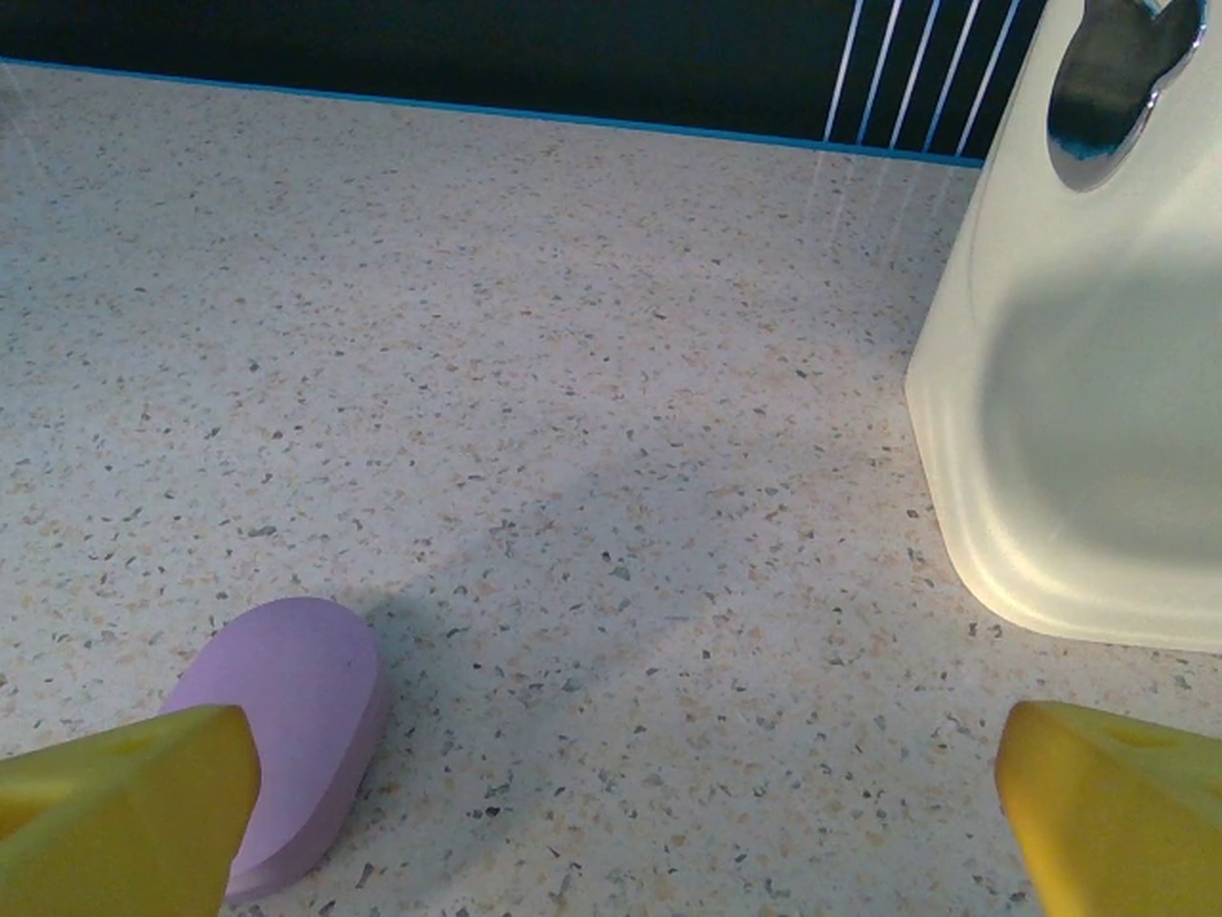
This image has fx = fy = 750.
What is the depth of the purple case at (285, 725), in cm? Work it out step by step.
Actual size ≈ 5.2 cm
Edges: (246, 614), (328, 847)
Apparent size = sqrt((328 - 246)^2 + (847 - 614)^2) = 247 px
Depth = focal length * actual size / apparent size = 750 * 5.2 / 247 = 15.8 cm
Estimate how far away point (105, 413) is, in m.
0.238
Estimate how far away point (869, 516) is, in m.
0.223
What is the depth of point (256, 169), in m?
0.351
